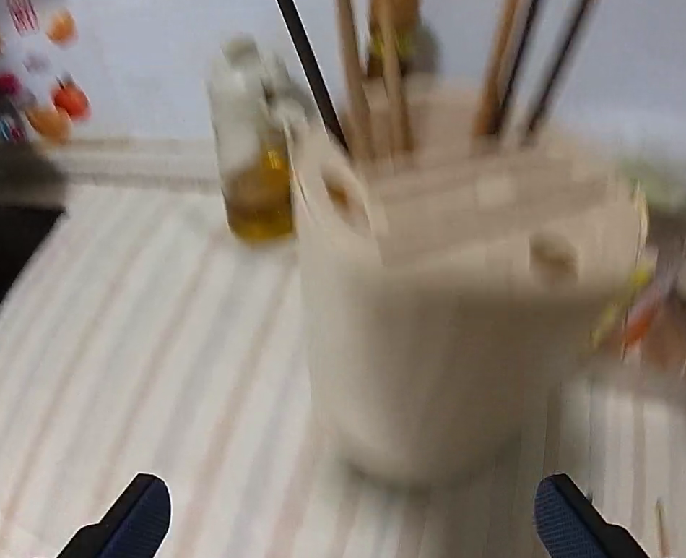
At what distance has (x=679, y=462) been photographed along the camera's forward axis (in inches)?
10.55

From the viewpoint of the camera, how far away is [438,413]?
0.188 metres

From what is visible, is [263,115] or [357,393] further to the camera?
[263,115]

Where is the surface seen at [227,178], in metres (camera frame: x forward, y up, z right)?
(0.362, 0.087, -0.097)

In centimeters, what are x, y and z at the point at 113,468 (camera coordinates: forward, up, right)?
(27.3, -13.4, -17.3)

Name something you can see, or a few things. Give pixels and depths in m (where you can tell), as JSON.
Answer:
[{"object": "striped counter", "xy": [145, 349], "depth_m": 0.338}, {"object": "utensil holder", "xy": [456, 320]}]

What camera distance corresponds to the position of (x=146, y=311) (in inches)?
14.24

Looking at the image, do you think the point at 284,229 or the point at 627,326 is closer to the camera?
the point at 627,326

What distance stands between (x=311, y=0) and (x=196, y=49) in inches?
4.68

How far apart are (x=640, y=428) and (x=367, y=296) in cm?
30.0

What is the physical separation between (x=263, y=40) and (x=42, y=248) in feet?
1.061

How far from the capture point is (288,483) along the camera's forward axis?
10.73 inches

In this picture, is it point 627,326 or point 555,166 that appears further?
point 627,326

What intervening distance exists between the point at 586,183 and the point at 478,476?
8.24 inches

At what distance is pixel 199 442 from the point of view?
290mm

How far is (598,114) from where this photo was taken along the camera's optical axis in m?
0.296

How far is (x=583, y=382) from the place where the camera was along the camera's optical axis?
31.8 cm

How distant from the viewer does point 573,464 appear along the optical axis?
276mm
